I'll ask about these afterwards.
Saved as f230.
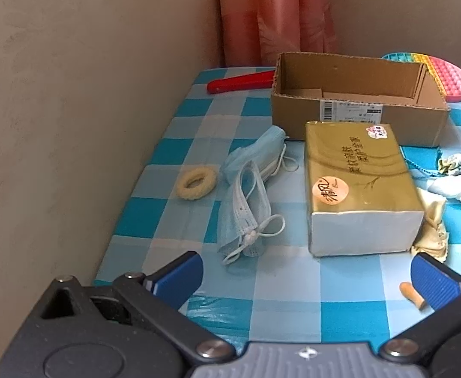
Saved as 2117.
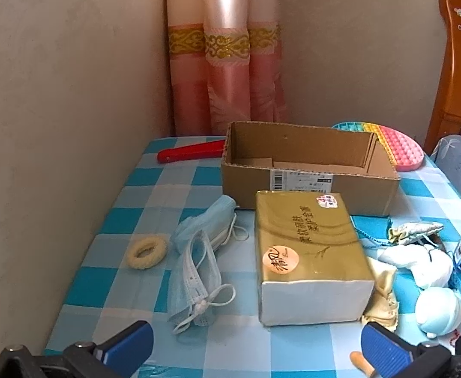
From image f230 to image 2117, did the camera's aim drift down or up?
Up

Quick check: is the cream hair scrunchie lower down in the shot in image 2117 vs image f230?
Yes

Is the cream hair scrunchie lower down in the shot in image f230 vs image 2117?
No

